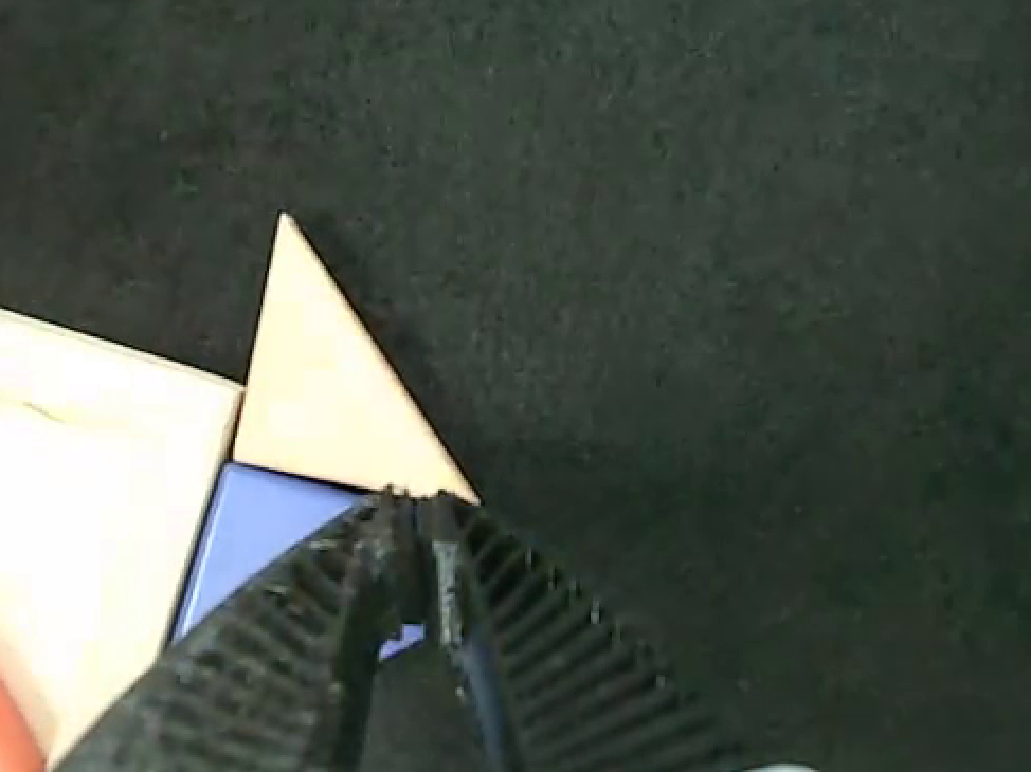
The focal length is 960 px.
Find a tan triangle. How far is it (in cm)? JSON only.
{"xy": [329, 413], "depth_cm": 13.3}
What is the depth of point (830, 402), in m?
0.14
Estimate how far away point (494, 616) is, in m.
0.10
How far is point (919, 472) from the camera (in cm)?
14.3
